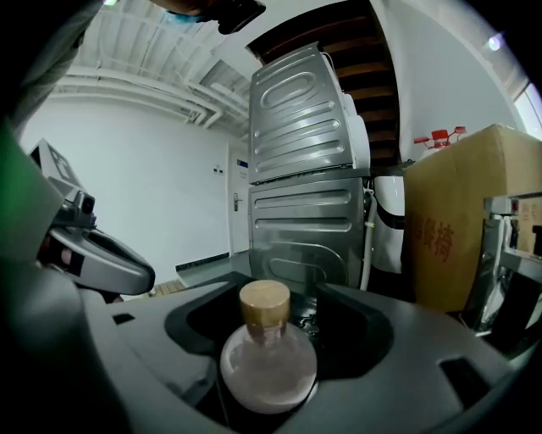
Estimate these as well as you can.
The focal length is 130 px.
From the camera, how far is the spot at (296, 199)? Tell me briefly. The depth is 48.2 centimeters.
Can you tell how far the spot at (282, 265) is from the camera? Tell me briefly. Roughly 53.7 centimeters from the viewpoint.
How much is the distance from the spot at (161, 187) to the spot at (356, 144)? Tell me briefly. Best guess: 198.0 centimeters.
